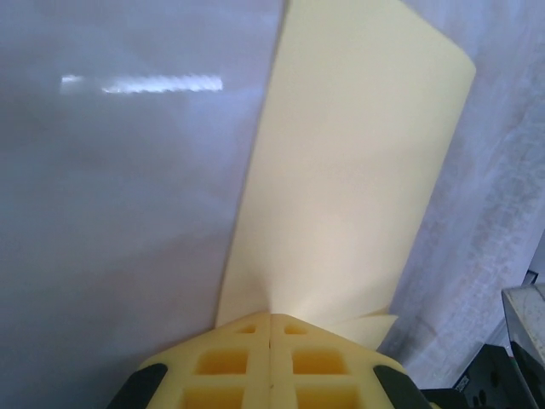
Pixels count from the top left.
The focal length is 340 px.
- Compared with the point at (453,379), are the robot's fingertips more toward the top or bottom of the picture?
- top
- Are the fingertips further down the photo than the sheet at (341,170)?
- yes
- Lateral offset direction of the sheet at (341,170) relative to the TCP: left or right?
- right
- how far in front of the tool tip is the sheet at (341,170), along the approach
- 0.019 m
